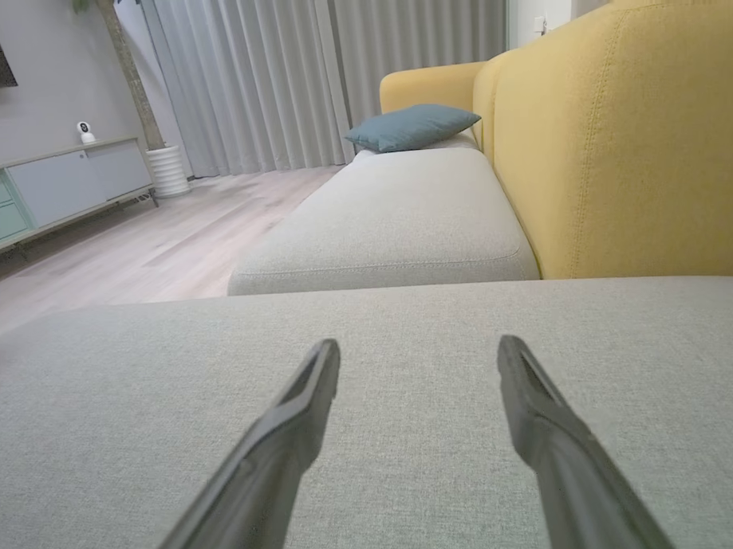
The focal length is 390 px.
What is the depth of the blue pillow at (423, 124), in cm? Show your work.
Actual size ≈ 51.3 cm
Endpoints: (356, 144), (469, 112)
Apparent size = sqrt((469 - 356)^2 + (144 - 112)^2) = 117 px
Distance = focal length * actual size / apparent size = 390 * 51.3 / 117 = 171.0 cm
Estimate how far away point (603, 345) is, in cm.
33.6
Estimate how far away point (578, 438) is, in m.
0.076
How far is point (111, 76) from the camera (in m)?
2.881
